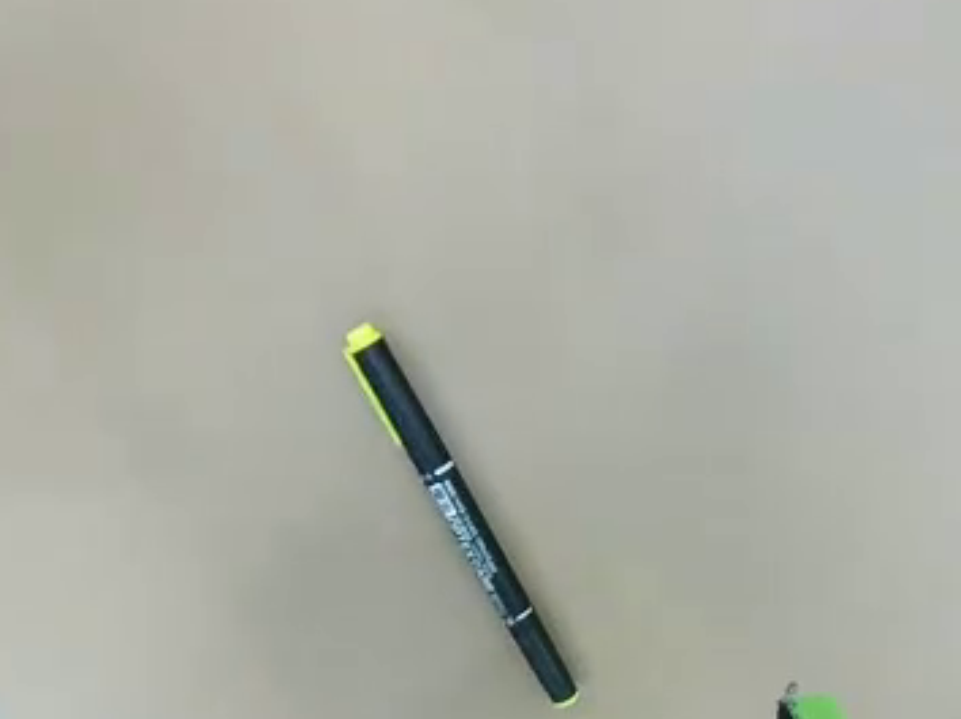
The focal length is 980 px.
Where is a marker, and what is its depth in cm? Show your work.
Position in the image: (370, 356)
Edge pixels: (354, 329), (569, 706)
Apparent size = √((569 − 354)² + (706 − 329)²) = 434 px
Actual size ≈ 13.5 cm
Depth = focal length × actual size / apparent size = 980 × 13.5 / 434 = 30.5 cm
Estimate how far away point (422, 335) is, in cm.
29.1
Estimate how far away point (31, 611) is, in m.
0.329
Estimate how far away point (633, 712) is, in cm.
30.8
